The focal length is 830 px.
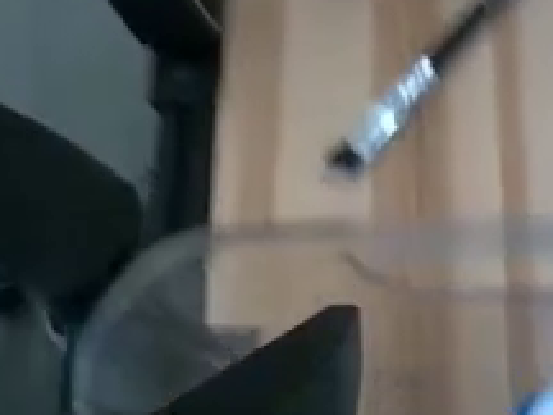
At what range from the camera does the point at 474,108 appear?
0.284m

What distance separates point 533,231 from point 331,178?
0.234 feet

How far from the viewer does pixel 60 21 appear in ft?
4.567

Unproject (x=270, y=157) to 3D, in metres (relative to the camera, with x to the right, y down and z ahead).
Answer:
(-0.001, -0.017, 0.296)

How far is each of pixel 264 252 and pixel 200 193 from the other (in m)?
0.032

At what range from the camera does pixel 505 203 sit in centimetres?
26.9

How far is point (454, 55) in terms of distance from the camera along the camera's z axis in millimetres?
290

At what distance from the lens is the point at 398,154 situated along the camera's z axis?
0.284m

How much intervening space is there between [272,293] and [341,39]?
3.79 inches

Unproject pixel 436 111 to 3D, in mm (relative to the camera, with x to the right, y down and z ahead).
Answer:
(56, -34, 287)

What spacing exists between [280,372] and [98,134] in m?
1.241

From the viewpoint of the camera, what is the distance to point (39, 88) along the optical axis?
1.353 metres

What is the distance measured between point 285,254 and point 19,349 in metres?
0.917

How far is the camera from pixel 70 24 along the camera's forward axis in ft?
4.545

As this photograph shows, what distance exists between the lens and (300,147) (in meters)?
0.294

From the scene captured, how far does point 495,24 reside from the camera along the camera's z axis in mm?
293

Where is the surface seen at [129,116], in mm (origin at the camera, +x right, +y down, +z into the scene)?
(-204, -133, 1291)
